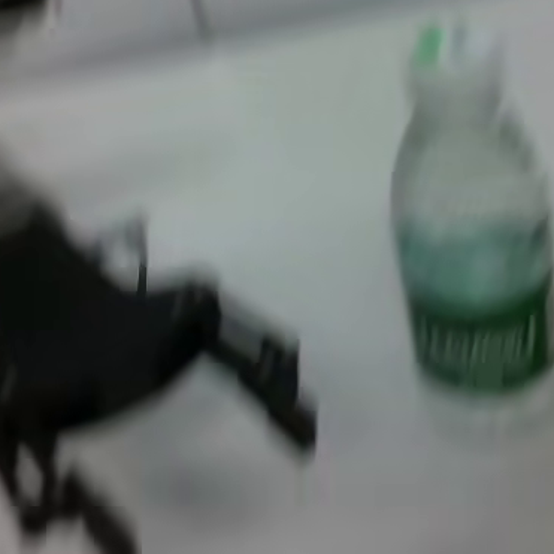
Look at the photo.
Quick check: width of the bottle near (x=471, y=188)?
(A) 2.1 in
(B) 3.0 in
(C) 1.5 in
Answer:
A
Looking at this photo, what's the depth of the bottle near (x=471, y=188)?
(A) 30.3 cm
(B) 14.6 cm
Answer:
A
